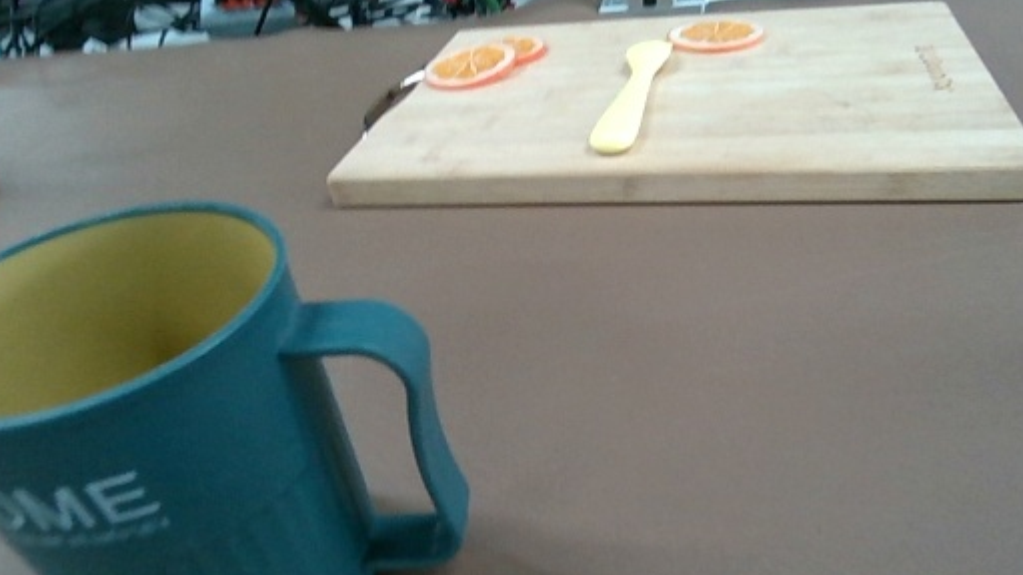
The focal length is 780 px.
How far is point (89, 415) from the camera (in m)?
0.134
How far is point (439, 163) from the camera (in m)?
0.388
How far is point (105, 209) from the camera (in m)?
0.434
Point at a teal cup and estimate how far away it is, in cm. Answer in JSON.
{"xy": [121, 387], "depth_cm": 13.7}
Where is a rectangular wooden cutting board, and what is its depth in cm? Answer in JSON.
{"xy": [867, 103], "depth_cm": 38.5}
